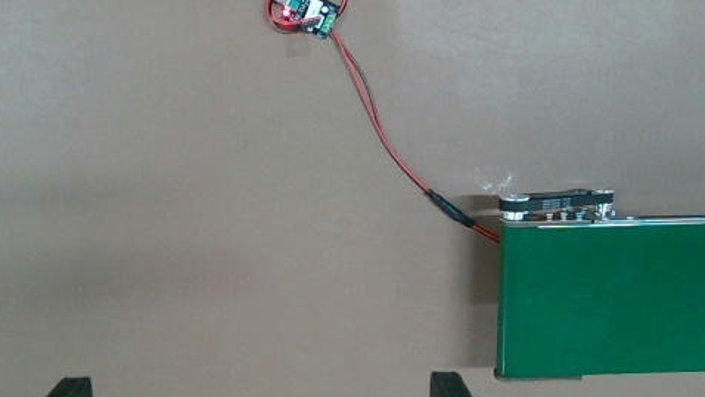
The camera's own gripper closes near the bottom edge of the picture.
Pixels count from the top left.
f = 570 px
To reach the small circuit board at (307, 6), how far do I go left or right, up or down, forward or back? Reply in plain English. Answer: 0.016 m to the right, 0.187 m up and 0.409 m forward, relative to the hand.
